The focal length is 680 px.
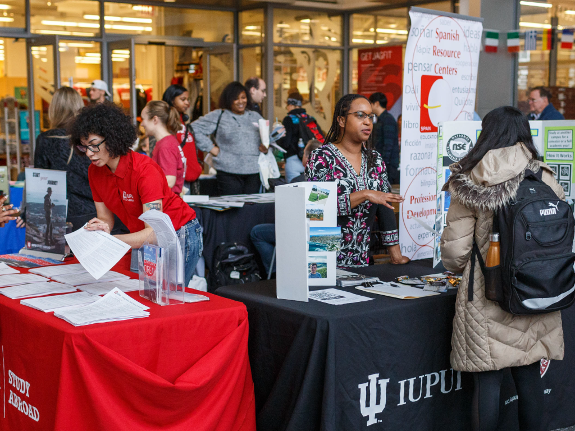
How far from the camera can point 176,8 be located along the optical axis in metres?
10.9

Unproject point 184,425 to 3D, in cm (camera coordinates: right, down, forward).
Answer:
(-34, 70, 229)

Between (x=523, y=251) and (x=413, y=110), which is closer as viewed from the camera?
(x=523, y=251)

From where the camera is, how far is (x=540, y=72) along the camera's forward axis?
9.88 m

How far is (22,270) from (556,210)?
2360 mm

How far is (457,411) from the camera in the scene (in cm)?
281

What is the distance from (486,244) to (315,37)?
10.2 metres

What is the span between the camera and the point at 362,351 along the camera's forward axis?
2.43m

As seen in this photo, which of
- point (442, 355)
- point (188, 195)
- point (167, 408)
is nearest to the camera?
point (167, 408)

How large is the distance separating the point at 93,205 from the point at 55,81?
223 inches

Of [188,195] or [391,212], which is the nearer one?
[391,212]

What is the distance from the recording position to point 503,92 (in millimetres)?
8846

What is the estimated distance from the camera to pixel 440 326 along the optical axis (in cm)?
268

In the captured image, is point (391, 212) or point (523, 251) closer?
point (523, 251)

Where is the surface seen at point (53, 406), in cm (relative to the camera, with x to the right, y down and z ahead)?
(-76, 62, 224)

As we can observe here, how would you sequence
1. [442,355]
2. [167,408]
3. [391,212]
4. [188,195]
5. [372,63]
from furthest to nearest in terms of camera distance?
[372,63]
[188,195]
[391,212]
[442,355]
[167,408]

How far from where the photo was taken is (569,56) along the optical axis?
9740mm

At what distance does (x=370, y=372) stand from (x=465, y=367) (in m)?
0.34

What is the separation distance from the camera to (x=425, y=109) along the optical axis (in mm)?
3810

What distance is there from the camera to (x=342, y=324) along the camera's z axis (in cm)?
237

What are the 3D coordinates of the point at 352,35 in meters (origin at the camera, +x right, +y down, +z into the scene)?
(1.17, -3.23, 12.24)

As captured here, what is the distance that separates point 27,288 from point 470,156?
1823mm

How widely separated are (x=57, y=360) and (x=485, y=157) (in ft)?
5.22
